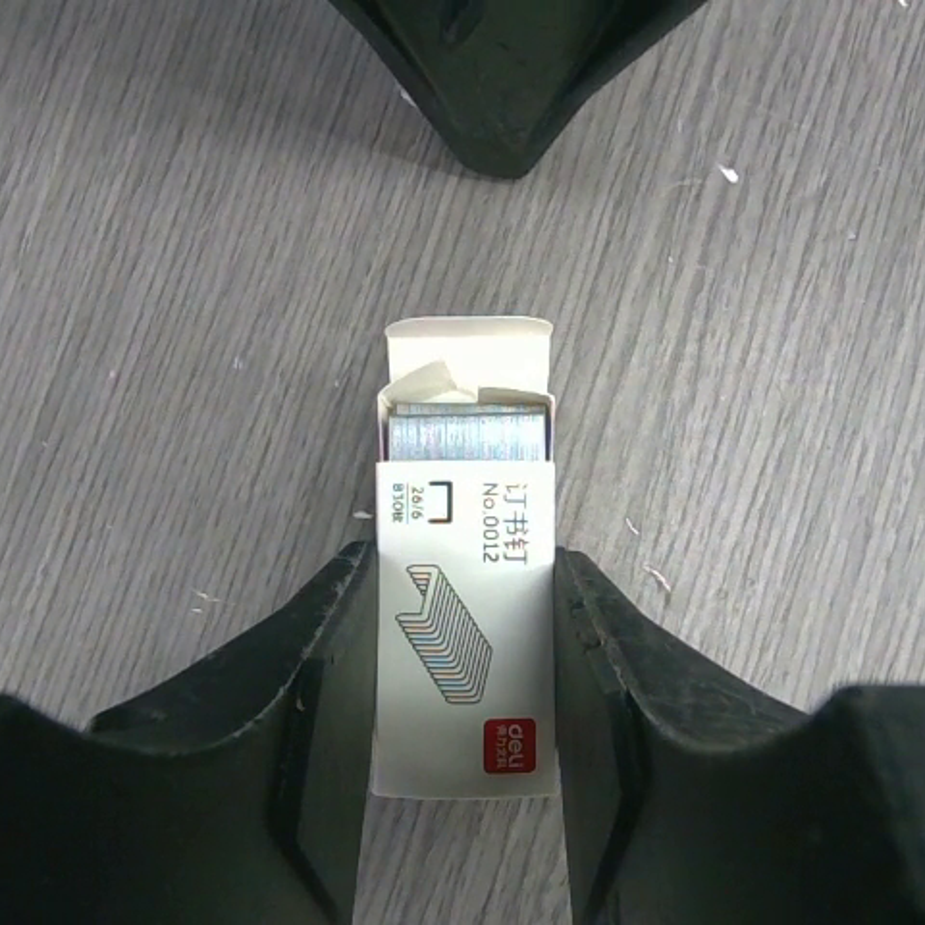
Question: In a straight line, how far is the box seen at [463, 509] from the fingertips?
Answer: 1.8 centimetres

